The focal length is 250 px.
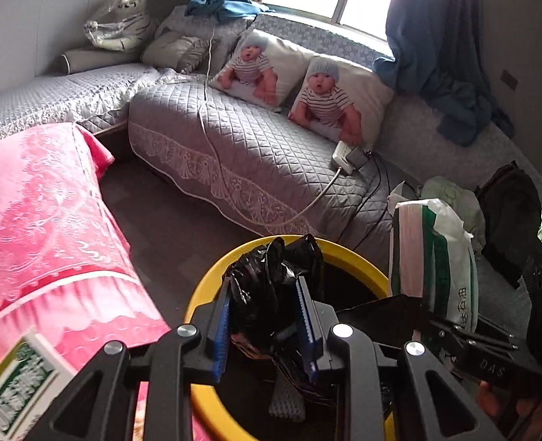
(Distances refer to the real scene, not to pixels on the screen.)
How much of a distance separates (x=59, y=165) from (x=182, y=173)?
0.59 m

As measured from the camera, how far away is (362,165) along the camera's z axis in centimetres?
73.2

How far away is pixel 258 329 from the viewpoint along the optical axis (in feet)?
0.35

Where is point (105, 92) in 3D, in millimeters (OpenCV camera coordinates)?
(-696, -540, 765)

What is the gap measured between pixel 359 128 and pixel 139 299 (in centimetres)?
93.9

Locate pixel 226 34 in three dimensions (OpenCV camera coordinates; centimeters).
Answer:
(-26.1, -110.6, 114.8)

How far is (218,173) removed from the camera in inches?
29.05

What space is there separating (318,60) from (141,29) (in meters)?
1.32

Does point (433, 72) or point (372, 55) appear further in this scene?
point (372, 55)

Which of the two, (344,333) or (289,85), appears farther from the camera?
(289,85)

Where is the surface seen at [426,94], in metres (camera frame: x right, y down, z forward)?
(0.690, -0.557, 0.827)

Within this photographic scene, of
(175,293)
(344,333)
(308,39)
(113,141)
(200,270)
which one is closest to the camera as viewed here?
(344,333)

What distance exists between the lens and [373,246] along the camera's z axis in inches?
23.56

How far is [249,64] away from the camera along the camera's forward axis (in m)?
0.97

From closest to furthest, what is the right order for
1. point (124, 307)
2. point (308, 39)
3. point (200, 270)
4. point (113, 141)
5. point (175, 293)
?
point (124, 307)
point (175, 293)
point (200, 270)
point (113, 141)
point (308, 39)

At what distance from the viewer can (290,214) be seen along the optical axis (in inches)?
25.70

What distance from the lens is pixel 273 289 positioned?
0.11 metres

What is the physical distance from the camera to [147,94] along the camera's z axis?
823 mm

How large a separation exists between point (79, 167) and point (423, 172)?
1177 mm

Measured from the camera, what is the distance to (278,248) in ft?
0.43

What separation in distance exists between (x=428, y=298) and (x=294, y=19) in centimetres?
148.2

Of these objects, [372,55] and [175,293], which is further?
[372,55]

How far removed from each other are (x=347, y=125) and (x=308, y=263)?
89.4cm
